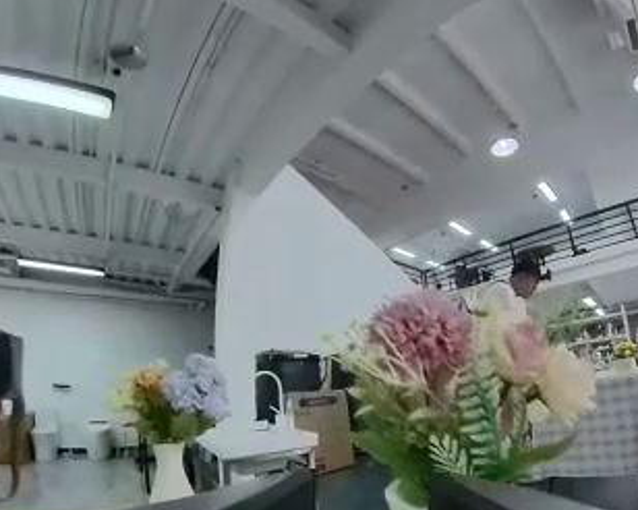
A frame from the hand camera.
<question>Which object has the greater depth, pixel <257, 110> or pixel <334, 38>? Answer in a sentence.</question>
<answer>Between pixel <257, 110> and pixel <334, 38>, the more distant from the lens is pixel <257, 110>.</answer>
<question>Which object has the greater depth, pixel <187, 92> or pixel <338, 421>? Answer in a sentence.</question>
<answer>Between pixel <187, 92> and pixel <338, 421>, the more distant from the lens is pixel <338, 421>.</answer>
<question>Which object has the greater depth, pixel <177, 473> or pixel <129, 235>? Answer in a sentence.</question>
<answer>Between pixel <177, 473> and pixel <129, 235>, the more distant from the lens is pixel <129, 235>.</answer>
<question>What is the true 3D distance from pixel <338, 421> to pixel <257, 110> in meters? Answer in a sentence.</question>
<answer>The 3D distance between pixel <338, 421> and pixel <257, 110> comes to 2.54 meters.</answer>
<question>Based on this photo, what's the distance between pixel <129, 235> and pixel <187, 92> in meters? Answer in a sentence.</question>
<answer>The segment joining pixel <129, 235> and pixel <187, 92> has a length of 2.52 meters.</answer>
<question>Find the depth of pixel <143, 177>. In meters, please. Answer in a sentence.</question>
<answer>In this image, the depth of pixel <143, 177> is roughly 2.80 meters.</answer>
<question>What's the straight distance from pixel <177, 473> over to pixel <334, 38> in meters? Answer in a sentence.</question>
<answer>Pixel <334, 38> lies at a distance from pixel <177, 473> of about 1.94 meters.</answer>
